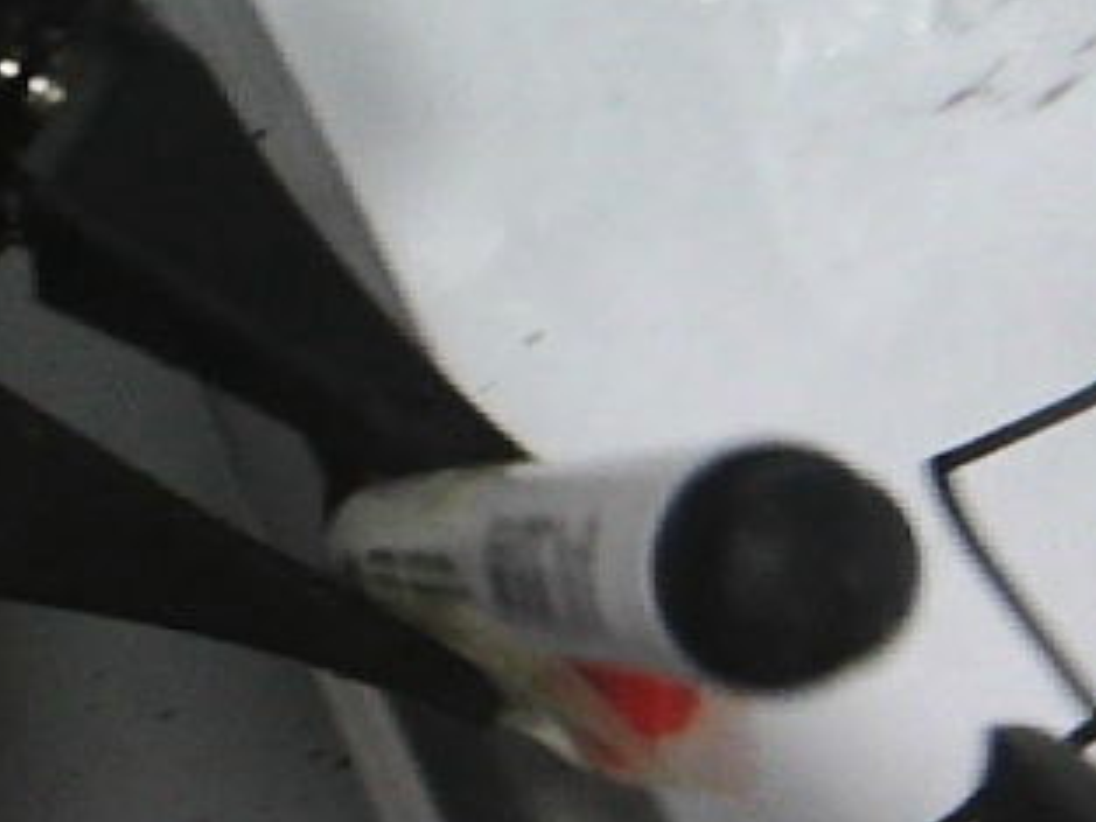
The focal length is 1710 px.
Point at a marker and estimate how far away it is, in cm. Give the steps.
Location: (751, 568)
Endpoints: (623, 459), (623, 666)
Size in pixels = 666 - 459 = 207 px
Physical size ≈ 1.4 cm
Distance = focal length · physical size / size in pixels = 1710 · 1.4 / 207 = 11.6 cm
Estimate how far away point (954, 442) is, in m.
0.24
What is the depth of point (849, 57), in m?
0.25
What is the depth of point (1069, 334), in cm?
22.9
